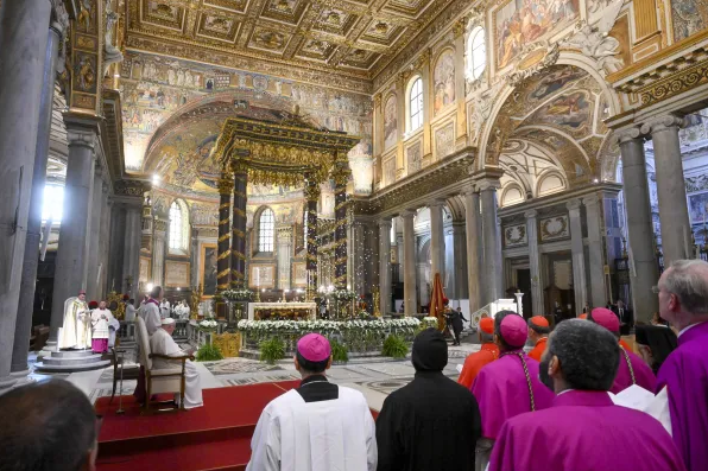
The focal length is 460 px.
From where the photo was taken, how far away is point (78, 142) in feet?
34.8

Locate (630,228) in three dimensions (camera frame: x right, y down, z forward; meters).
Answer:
(6.53, -0.17, 10.96)

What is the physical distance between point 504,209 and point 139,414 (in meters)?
21.4

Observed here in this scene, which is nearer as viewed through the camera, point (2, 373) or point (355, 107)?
point (2, 373)

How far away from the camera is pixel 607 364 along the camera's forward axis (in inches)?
61.3

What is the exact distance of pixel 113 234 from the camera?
758 inches

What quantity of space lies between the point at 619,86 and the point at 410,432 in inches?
448

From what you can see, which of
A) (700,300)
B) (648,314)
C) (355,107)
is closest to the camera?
(700,300)

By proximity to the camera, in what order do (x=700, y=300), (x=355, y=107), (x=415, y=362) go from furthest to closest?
(x=355, y=107)
(x=415, y=362)
(x=700, y=300)

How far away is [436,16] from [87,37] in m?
13.1

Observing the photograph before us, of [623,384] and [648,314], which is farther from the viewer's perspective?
[648,314]

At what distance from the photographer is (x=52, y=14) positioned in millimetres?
7032

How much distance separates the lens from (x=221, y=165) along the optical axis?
17116 millimetres

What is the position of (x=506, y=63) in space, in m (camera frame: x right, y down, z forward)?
(5.02, -5.66, 15.24)

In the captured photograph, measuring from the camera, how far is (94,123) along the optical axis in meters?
10.7

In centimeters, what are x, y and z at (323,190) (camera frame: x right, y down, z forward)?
(-183, -273, 2803)

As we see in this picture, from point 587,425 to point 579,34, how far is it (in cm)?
1380

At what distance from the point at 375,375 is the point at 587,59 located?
9.88m

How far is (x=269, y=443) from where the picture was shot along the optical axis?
7.30 feet

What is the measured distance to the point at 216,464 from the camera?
437 cm

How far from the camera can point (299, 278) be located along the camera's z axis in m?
28.2

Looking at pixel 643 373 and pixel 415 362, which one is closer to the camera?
pixel 415 362

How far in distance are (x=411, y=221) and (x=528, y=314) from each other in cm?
766
